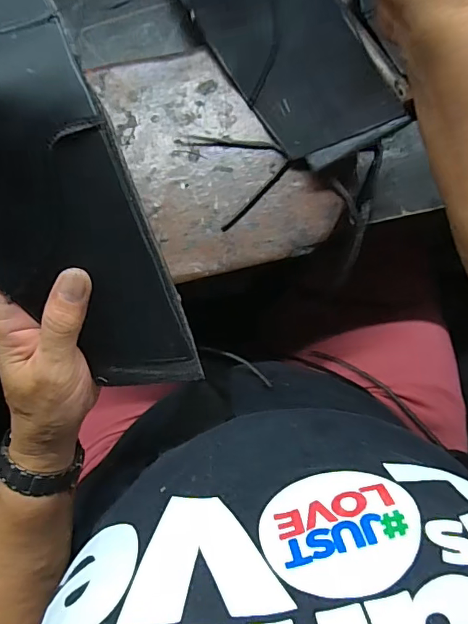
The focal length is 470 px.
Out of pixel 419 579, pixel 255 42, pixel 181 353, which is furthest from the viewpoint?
pixel 255 42

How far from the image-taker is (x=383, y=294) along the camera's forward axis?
59.1 centimetres

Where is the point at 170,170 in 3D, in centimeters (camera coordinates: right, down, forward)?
(-4.9, -10.6, 34.7)

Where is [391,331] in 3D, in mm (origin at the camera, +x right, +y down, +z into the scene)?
(151, 19, 486)

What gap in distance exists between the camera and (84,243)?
0.228 m

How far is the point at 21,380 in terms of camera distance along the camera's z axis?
243mm

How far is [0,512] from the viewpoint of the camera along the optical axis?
0.285 metres

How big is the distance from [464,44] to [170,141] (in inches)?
7.39

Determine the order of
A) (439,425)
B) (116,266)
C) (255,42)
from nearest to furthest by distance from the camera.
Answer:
(116,266) → (255,42) → (439,425)

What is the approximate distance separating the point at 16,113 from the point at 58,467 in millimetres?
204

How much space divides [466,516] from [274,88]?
28.9 cm

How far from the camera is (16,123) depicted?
0.190 m

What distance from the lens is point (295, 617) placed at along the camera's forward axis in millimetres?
192

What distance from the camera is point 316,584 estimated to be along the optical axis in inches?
7.99

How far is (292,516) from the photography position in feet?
0.773

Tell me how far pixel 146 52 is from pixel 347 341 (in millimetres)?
322

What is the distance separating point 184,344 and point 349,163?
0.193m

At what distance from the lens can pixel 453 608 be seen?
184 millimetres

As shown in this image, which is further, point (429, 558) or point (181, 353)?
point (181, 353)

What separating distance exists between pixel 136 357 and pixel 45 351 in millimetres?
54

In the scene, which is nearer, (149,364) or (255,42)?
(149,364)

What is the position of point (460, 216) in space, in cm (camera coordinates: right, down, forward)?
(13.5, -5.8, 30.5)

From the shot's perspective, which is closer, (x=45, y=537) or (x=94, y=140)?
(x=94, y=140)
